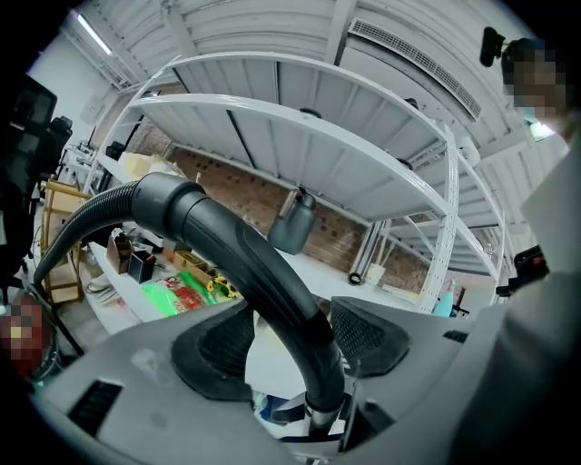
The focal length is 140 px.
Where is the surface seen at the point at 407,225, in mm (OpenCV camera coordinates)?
(677, -41, 675)

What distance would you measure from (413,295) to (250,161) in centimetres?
125.8

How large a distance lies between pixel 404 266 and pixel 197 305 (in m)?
1.487

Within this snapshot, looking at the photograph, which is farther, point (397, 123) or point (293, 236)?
point (397, 123)

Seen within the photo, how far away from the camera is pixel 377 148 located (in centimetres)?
34.0

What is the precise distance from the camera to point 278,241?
0.444 meters

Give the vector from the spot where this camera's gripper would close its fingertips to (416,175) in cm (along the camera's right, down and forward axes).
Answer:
(39.4, -23.9, 22.8)

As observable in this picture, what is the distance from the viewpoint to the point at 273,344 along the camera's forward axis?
52.8 centimetres

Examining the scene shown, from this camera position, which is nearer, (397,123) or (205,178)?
(397,123)

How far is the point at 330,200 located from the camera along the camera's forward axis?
91.9 centimetres

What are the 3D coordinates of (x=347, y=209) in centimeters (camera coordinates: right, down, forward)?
(38.4, -16.4, 92.1)

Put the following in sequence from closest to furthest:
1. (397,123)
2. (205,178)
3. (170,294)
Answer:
(170,294), (397,123), (205,178)

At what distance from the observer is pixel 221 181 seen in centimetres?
99.6

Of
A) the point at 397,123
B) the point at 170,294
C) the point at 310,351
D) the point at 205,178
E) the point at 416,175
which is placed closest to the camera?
the point at 310,351

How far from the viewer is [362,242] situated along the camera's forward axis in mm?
926

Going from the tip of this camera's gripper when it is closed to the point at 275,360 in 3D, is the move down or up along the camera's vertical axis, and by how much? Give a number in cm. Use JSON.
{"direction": "down", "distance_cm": 47.6}

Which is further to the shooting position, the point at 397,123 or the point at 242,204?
the point at 242,204

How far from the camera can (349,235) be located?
1000mm

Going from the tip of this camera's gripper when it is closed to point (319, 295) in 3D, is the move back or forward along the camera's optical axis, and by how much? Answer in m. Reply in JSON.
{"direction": "forward", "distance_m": 0.214}

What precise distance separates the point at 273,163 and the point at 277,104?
0.426m

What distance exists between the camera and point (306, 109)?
319 mm

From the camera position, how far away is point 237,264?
72 mm

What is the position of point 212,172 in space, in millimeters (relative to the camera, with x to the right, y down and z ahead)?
(-663, -506, 998)

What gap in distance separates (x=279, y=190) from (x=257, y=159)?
28.1cm

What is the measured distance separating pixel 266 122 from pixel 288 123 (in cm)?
13.1

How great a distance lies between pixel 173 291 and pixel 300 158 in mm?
809

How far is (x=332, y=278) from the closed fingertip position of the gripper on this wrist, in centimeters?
26.7
